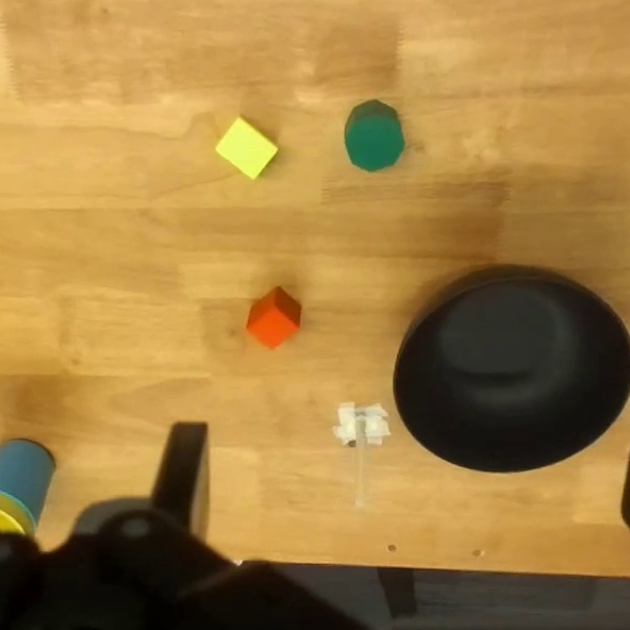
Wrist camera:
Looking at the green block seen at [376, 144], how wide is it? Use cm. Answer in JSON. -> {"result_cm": 4}
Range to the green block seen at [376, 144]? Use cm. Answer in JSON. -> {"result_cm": 51}
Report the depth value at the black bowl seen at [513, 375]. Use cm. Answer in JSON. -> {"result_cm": 64}
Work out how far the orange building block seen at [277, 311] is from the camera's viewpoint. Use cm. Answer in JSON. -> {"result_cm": 60}
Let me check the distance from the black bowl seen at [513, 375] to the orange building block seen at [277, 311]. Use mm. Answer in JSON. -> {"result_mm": 205}
